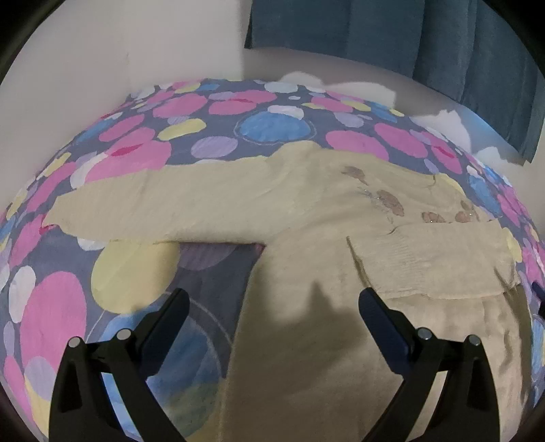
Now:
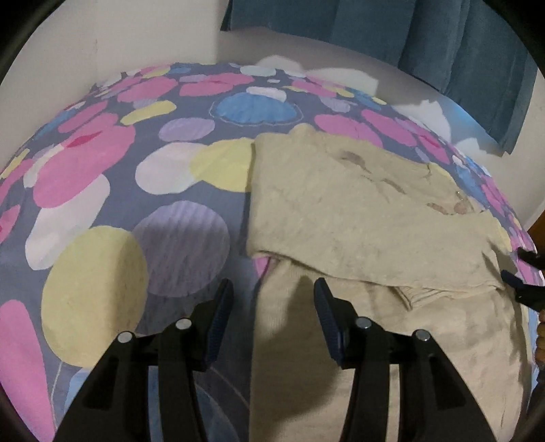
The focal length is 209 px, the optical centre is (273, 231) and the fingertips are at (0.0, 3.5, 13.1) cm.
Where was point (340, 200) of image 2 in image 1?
[330, 210]
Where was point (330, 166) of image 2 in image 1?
[324, 179]
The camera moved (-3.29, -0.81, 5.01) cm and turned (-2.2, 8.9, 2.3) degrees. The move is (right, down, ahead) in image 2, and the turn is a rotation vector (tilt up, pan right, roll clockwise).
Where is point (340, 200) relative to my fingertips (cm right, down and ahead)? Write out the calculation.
In image 1: (330, 210)
Lens distortion: small
Without the rotation = (330, 210) rotated by (2.2, -8.9, -2.3) degrees = (295, 201)
Parallax in x = 295 - 340 = -45 px
Pixels from centre = 295 - 273 = 22 px
Depth = (focal length × move right - pixels from centre × move ahead) / parallax = (209 × (-3.29) - 22 × 5.01) / (-45) = (-687.61 - 110.22) / (-45) = -797.83 / (-45) = 17.7 cm
Right of the camera ≈ 5.9 cm
Down from the camera ≈ -2.7 cm
From the fingertips = (right, down, depth) - fingertips = (5.9, -2.7, 17.7) - (0.0, 3.5, 13.1) = (5.9, -6.2, 4.6) cm
Would closing now pinch that exact spot? no
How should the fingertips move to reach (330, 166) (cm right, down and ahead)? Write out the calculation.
In image 1: (324, 179)
Lens distortion: small
Without the rotation = (324, 179) rotated by (2.2, -8.9, -2.3) degrees = (289, 170)
Parallax in x = 289 - 330 = -41 px
Pixels from centre = 289 - 273 = 16 px
Depth = (focal length × move right - pixels from centre × move ahead) / parallax = (209 × (-3.29) - 16 × 5.01) / (-41) = (-687.61 - 80.16) / (-41) = -767.77 / (-41) = 18.7 cm
Right of the camera ≈ 5.4 cm
Down from the camera ≈ -6.2 cm
From the fingertips = (right, down, depth) - fingertips = (5.4, -6.2, 18.7) - (0.0, 3.5, 13.1) = (5.4, -9.7, 5.6) cm
Would closing now pinch that exact spot? no
